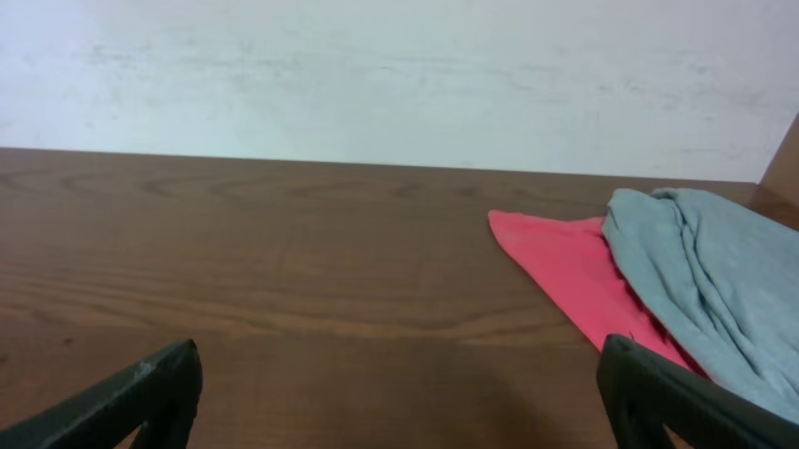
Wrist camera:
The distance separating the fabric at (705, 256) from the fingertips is 418 millimetres.
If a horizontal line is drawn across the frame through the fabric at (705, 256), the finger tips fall below it.
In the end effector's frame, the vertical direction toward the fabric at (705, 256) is down.
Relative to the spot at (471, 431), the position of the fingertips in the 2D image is higher.
